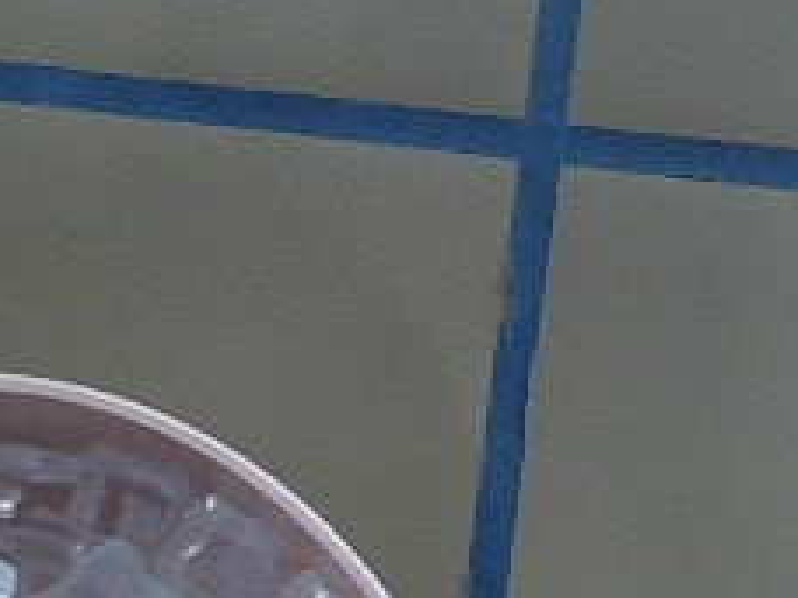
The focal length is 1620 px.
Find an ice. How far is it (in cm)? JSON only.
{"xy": [222, 550], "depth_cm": 34.0}
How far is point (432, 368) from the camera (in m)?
0.394
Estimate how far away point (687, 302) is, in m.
0.390
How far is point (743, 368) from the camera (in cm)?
38.8
